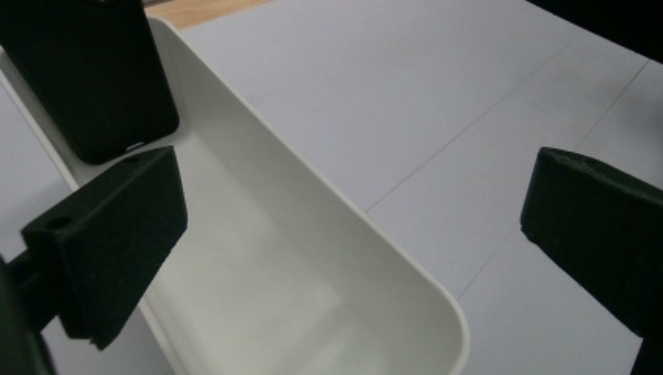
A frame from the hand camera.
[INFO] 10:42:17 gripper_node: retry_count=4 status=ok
Given the spot at (275, 272) and the spot at (377, 183), return the one farther from the camera. Answer in JSON.
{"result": "spot at (377, 183)"}
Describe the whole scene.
A long white tray with rounded corners sits on a pale surface marked with thin lines. A black object that looks like a phone is at the tray's far end, and a strip of wood-coloured surface shows at the top. Dark gripper fingers come in from the left and right sides.
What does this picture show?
A close view past two dark gripper fingers of a white tray with a black, phone-like object at one end, on a pale surface.
Estimate depth: the phone at (85, 71). (Unit: cm) Answer in JSON.
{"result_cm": 21.6}
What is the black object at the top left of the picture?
It looks like a phone.
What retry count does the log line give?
4
